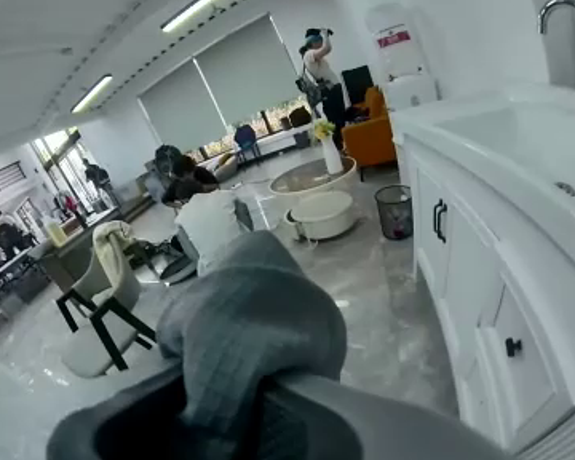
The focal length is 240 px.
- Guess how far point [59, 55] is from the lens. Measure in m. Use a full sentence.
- Point [59, 55] appears at a camera distance of 1.96 m.
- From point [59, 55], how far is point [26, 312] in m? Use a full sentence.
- The segment joining point [59, 55] and point [26, 312] has a length of 4.10 m.
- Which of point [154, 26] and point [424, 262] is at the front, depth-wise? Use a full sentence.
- When point [154, 26] and point [424, 262] are compared by distance to the camera, the closer is point [424, 262].
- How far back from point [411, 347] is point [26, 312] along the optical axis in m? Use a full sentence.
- Depth-wise, point [26, 312] exceeds point [411, 347] by 1.25 m.
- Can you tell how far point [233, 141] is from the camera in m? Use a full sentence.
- Looking through the camera, point [233, 141] is about 5.11 m away.
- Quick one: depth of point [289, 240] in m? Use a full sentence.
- The z-distance from the camera to point [289, 240] is 2.02 m.
